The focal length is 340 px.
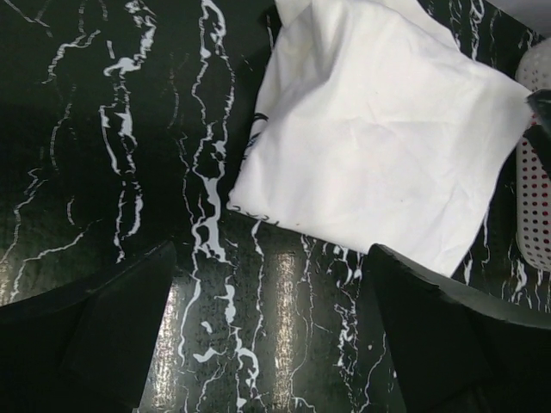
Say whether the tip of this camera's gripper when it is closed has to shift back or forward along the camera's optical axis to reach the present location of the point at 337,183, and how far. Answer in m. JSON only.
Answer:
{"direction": "forward", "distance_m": 0.093}

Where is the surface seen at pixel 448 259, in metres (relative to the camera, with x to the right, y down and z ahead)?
(0.169, 0.049, 0.327)

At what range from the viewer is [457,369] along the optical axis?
75 millimetres

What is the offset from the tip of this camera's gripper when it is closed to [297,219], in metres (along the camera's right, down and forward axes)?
(0.017, -0.012, 0.097)

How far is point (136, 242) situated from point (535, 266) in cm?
49.4

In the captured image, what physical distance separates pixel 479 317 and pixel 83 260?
0.212 meters

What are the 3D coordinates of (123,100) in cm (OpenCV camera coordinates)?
(-10.0, -7.2, 21.8)

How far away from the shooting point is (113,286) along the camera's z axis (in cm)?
9.2

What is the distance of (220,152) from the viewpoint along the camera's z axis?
25.0 centimetres

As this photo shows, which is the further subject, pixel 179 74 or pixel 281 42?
pixel 281 42

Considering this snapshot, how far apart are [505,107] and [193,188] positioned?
0.921 feet

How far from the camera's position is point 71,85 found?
0.204 m

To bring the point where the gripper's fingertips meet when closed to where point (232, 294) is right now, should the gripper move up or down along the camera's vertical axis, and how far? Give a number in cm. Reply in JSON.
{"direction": "down", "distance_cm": 4.5}

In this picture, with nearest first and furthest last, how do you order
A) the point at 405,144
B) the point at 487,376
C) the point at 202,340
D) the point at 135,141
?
the point at 487,376 < the point at 135,141 < the point at 202,340 < the point at 405,144

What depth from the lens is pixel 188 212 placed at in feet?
0.782

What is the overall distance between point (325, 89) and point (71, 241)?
0.184m

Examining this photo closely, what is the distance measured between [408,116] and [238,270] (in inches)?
7.05

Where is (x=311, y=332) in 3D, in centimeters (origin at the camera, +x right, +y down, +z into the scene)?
(3.0, 10.6, 28.8)

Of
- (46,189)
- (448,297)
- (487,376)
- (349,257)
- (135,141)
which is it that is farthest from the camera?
(349,257)

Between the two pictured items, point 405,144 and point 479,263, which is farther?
point 479,263

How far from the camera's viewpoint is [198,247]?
0.791 feet

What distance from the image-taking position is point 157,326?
12.9 cm

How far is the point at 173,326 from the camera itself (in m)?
0.232

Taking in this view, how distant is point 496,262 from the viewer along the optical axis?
428mm

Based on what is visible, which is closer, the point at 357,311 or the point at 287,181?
the point at 287,181

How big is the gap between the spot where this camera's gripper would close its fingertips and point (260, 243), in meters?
0.117

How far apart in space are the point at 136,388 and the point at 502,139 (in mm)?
341
